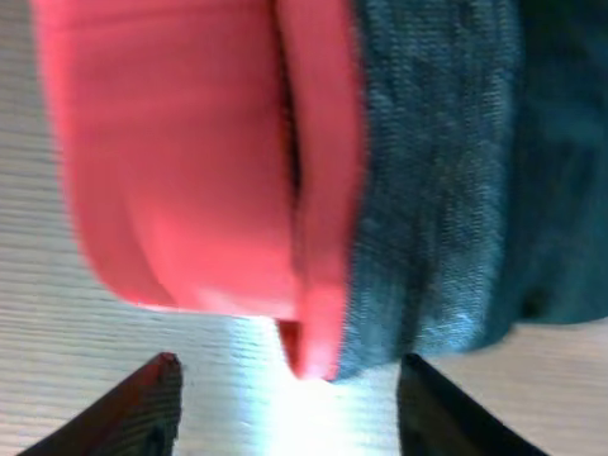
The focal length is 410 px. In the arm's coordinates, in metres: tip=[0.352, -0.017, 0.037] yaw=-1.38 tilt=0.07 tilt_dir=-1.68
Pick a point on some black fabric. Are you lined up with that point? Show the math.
Black fabric: pixel (574, 190)
Spot straight below the gripper: (270, 262)
Error right in the picture ≈ 0.096 m
Error up in the picture ≈ 0.026 m
Picture right, in the arm's axes = (cos(yaw), sin(yaw)) = (cos(-1.38), sin(-1.38)) = (0.190, -0.982)
Picture up, in the arm's axes = (-sin(yaw), cos(yaw)) = (0.982, 0.190)
Move = error right × picture right + error up × picture up = 0.096 × (0.190, -0.982) + 0.026 × (0.982, 0.190) = (0.044, -0.089) m
Goal = tip + move = (0.352, -0.017) + (0.044, -0.089) = (0.396, -0.106) m
Distance to move = √(0.044² + (-0.089)²) = 0.099 m
Lined up (within 0.02 m)? 0.099 ≥ 0.02, so no
